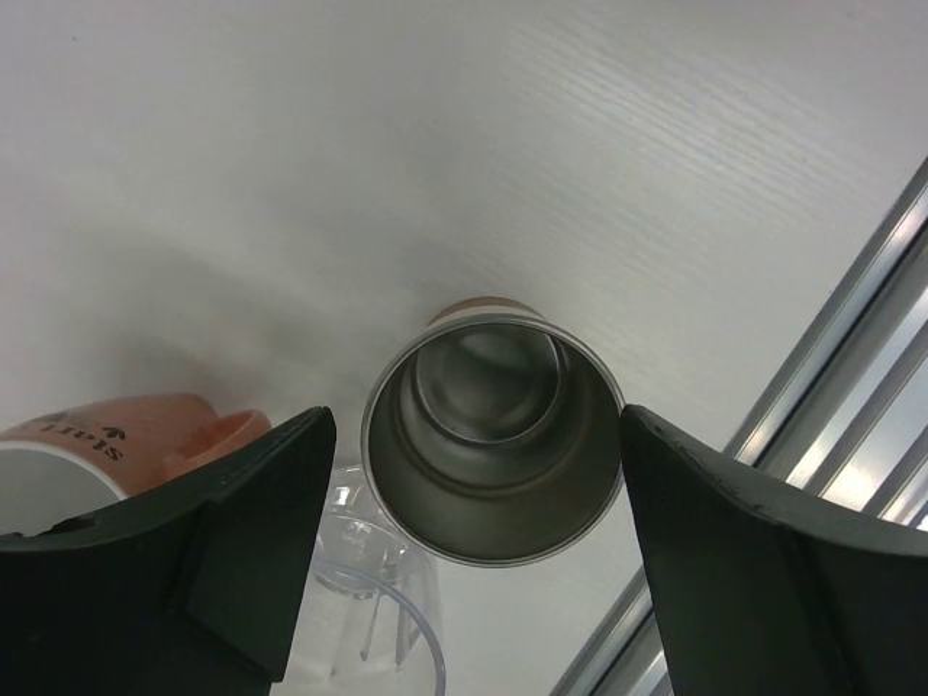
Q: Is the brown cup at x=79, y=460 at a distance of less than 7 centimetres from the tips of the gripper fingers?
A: nope
